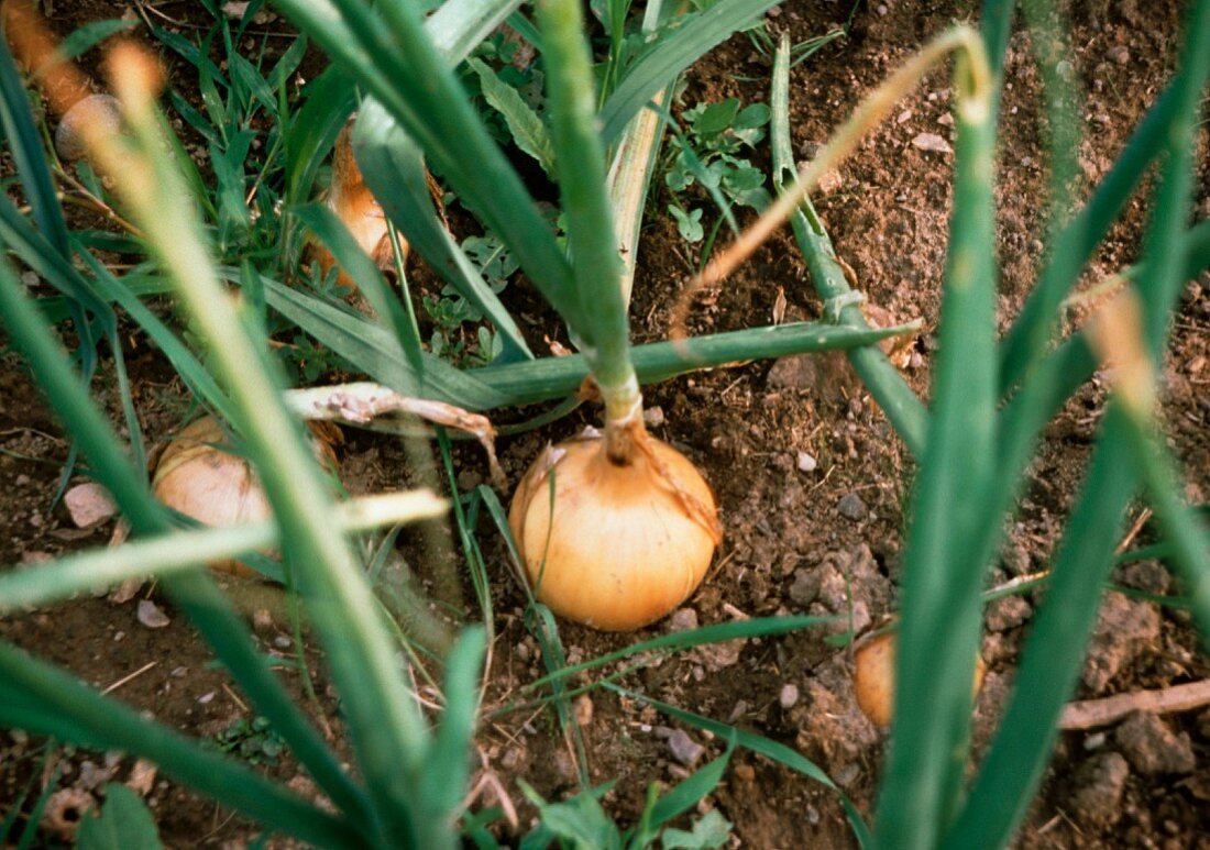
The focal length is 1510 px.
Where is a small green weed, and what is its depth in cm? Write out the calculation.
Position in the image: (715, 161)
Edge pixels: (684, 239), (738, 100)
Size in pixels = sqrt((738 - 684)**2 + (239 - 100)**2) = 149 px
True size ~ 6.6 cm
Depth = focal length * true size / size in pixels = 1510 * 6.6 / 149 = 66.9 cm
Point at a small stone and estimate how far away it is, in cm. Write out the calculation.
Position in the image: (1153, 744)
Edge pixels: (1118, 727), (1195, 765)
Size in pixels = sqrt((1195 - 1118)**2 + (765 - 727)**2) = 86 px
True size ~ 3.0 cm
Depth = focal length * true size / size in pixels = 1510 * 3.0 / 86 = 52.7 cm
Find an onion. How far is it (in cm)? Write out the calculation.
Position in the image: (615, 531)
Edge pixels: (508, 523), (718, 538)
Size in pixels = sqrt((718 - 508)**2 + (538 - 523)**2) = 211 px
True size ~ 7.9 cm
Depth = focal length * true size / size in pixels = 1510 * 7.9 / 211 = 56.5 cm
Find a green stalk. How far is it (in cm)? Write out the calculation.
Position in the image: (835, 277)
Edge pixels: (777, 48), (915, 454)
Size in pixels = sqrt((915 - 777)**2 + (454 - 48)**2) = 429 px
True size ~ 17.2 cm
Depth = focal length * true size / size in pixels = 1510 * 17.2 / 429 = 60.5 cm
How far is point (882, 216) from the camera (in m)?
0.69
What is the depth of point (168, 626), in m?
0.59
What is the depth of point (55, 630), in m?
0.58
